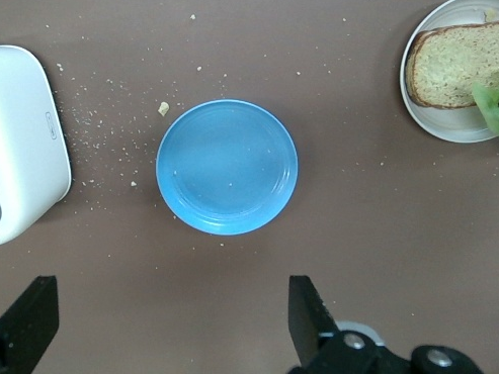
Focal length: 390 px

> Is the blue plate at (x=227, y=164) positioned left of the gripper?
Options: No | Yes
No
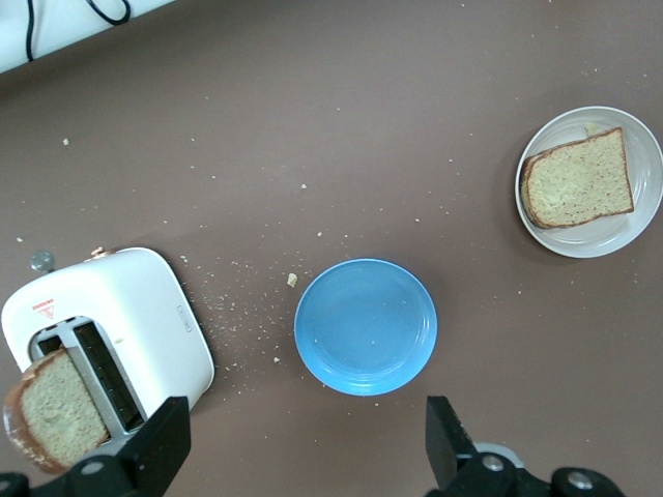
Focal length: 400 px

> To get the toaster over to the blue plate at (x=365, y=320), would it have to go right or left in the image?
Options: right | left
right
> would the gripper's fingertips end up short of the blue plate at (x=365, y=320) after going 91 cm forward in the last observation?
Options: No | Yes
No
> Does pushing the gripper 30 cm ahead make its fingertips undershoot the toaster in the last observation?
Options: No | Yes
No
